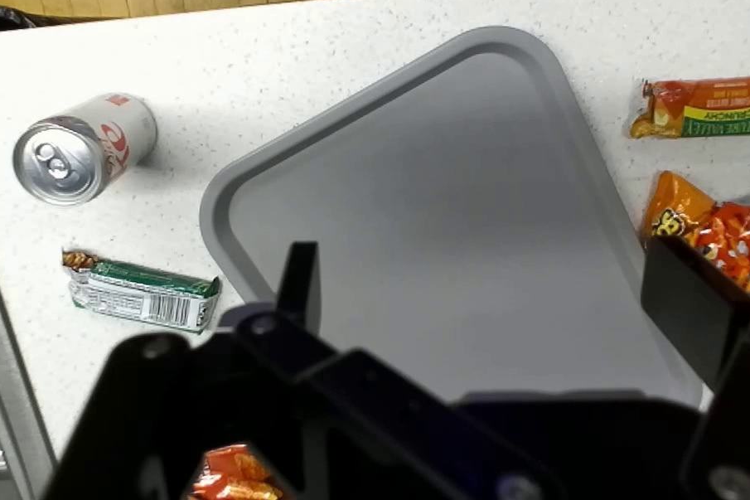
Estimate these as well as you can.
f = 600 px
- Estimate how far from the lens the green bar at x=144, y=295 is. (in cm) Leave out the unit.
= 49.3
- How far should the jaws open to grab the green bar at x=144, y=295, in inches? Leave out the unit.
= 1.8
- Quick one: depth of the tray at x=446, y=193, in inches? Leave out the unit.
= 19.2
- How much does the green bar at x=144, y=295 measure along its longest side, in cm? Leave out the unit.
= 12.1
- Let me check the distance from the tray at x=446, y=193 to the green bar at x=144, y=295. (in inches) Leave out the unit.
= 10.2
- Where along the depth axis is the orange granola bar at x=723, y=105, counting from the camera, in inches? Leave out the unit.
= 17.4
